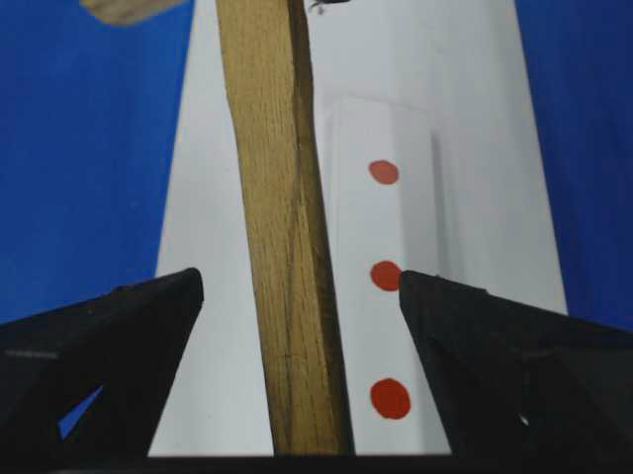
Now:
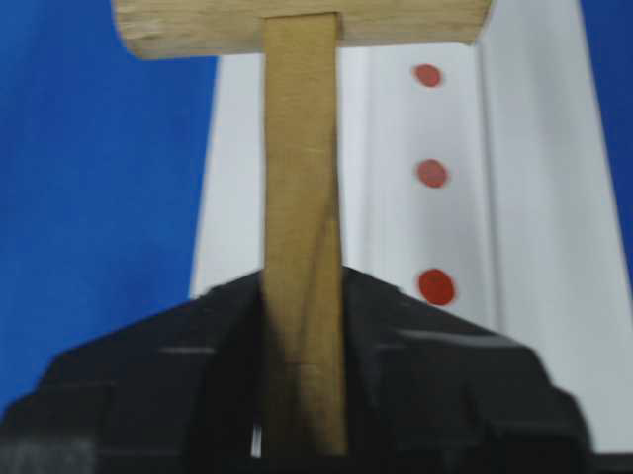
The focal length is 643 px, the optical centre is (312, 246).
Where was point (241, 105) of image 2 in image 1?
[193, 198]
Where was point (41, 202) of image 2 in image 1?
out of view
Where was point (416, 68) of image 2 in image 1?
[372, 163]
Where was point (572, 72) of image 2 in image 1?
[523, 165]
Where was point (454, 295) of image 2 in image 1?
[410, 405]
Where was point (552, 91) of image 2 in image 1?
[504, 184]
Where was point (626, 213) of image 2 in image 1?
[576, 311]
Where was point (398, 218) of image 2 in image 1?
[351, 324]
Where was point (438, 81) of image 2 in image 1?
[393, 177]
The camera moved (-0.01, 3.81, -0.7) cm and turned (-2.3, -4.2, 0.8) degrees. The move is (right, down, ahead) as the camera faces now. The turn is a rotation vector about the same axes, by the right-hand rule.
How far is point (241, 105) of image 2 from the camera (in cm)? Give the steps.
Match in image 1: (193, 198)
Lens distortion: small
Corrected for the turn = (193, 198) rotated by (2.3, 4.2, -0.8) degrees = (240, 174)
Parallax in y = 174 - 105 = 69 px
Pixels from centre = 174 - 246 = -72 px
Depth = (focal length * move down - pixels from centre * move ahead) / parallax = (643 * 3.81 - (-72) * (-0.7)) / 69 = (2449.83 - 50.4) / 69 = 2399.43 / 69 = 34.8 cm
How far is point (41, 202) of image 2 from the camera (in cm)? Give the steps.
Match in image 1: out of view, so can't triangulate
Estimated depth ≈ 30.4 cm
